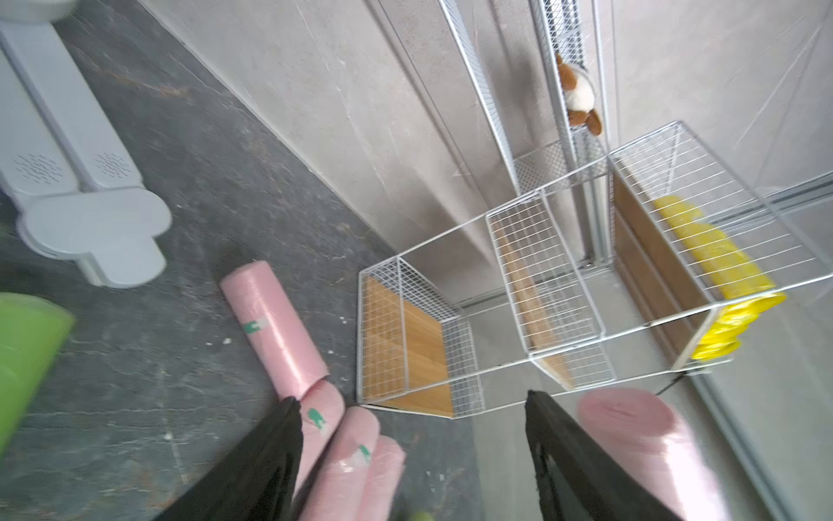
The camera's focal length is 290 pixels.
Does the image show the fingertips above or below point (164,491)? Above.
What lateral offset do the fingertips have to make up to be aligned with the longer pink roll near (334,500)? Left by 7.6 centimeters.
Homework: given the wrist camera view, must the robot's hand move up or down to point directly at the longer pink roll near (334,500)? Down.
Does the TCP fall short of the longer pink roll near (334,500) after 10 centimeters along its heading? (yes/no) No.
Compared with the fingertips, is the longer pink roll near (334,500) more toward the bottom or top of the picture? Bottom.
